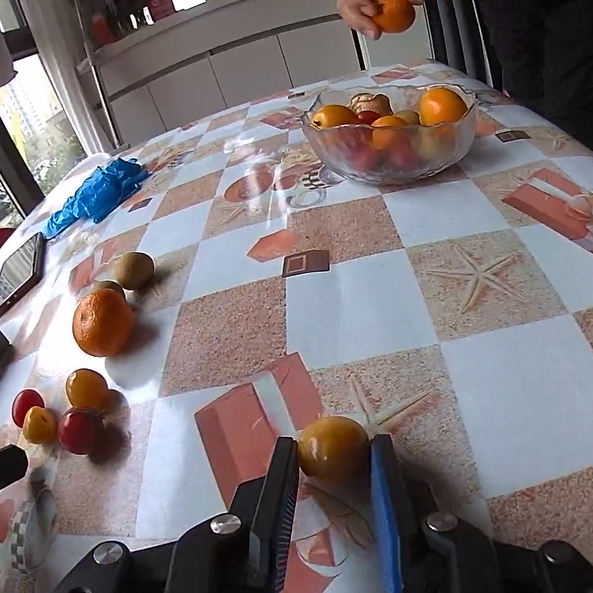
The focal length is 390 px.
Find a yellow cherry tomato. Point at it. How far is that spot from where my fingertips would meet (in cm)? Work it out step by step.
Where the fingertips would meet: at (334, 459), depth ~ 12.9 cm
Yellow cherry tomato: at (333, 446), depth ~ 11.1 cm
Ahead = object depth - fingertip depth = 11.1 - 12.9 = -1.8 cm
Right of the fingertips ~ -0.1 cm
Down from the fingertips ~ -0.9 cm
Distance = sqrt(ahead**2 + right**2 + down**2) = sqrt((-1.8)**2 + (-0.1)**2 + (-0.9)**2) = 2.0 cm
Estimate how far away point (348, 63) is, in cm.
125.5
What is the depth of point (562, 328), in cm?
14.3
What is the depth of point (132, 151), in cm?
54.4
